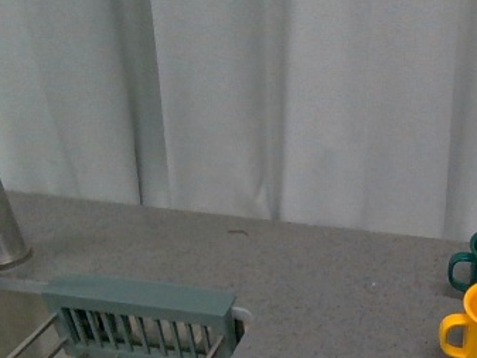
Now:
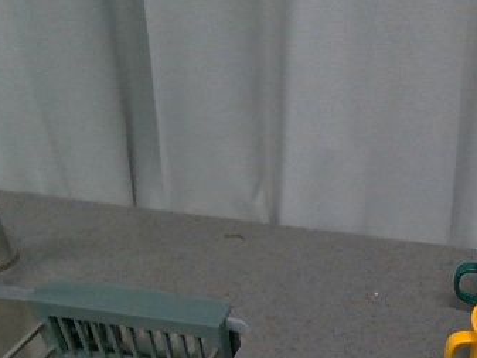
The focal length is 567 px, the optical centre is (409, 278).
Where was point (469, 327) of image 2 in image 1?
[461, 310]
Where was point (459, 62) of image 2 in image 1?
[450, 63]
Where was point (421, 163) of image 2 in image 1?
[415, 160]
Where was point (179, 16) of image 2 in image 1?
[184, 21]
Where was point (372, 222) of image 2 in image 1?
[370, 218]
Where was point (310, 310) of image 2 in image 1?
[311, 299]
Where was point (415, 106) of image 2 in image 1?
[409, 105]
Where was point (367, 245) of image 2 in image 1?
[365, 239]
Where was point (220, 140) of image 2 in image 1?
[223, 140]
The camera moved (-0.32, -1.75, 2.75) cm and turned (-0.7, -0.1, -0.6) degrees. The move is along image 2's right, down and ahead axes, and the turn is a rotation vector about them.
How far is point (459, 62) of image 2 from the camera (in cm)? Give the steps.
Match in image 1: (450, 63)
Lens distortion: small
Without the rotation = (450, 63) rotated by (0.7, 0.1, 0.6) degrees = (453, 55)
Shift in y = 55 − 62 = -7 px, too small to triangulate
Depth ≈ 54.9 cm
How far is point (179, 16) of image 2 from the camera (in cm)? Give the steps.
Match in image 1: (184, 21)
Lens distortion: small
Without the rotation = (184, 21) rotated by (0.7, 0.1, 0.6) degrees = (187, 10)
Shift in x = 187 − 179 = 8 px, too small to triangulate
Depth ≈ 54.8 cm
